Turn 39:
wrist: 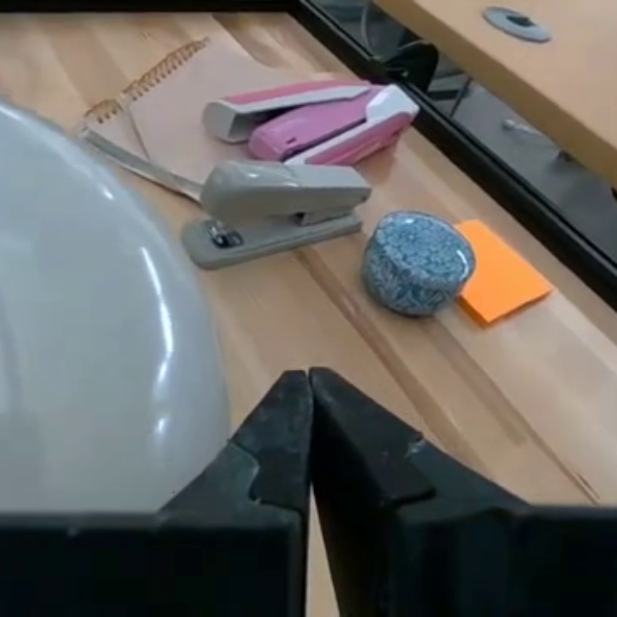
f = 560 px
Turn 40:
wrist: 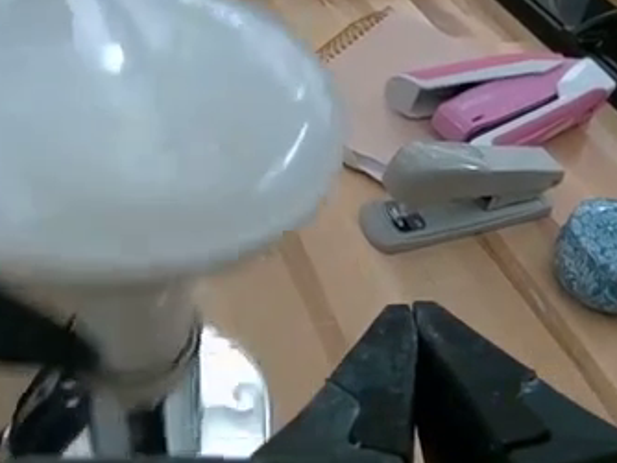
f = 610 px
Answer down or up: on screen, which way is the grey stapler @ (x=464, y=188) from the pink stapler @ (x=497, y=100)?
Down.
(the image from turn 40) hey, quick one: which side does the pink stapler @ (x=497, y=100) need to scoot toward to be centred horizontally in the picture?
Left.
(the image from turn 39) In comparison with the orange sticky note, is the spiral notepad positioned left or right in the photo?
Left.
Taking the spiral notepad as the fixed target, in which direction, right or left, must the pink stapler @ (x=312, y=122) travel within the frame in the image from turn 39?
Left.
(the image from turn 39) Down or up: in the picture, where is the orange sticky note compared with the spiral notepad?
Down.
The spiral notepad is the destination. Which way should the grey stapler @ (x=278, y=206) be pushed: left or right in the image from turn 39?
Left.
